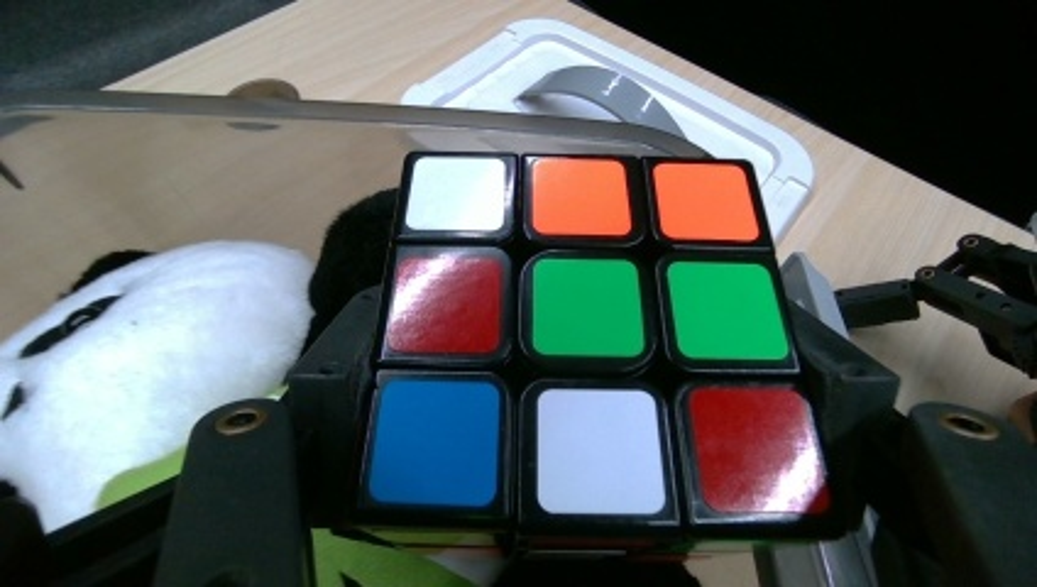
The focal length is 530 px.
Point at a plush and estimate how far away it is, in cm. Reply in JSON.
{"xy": [147, 355], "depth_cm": 12.4}
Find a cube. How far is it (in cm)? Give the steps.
Pixel: (585, 336)
Endpoints: (531, 308), (642, 308)
Apparent size = 642 - 531 = 111 px
Real size ≈ 1.7 cm
Depth = focal length × real size / apparent size = 530 × 1.7 / 111 = 8.1 cm
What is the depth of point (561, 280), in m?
0.083
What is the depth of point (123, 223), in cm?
18.0
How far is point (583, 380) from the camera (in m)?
0.075
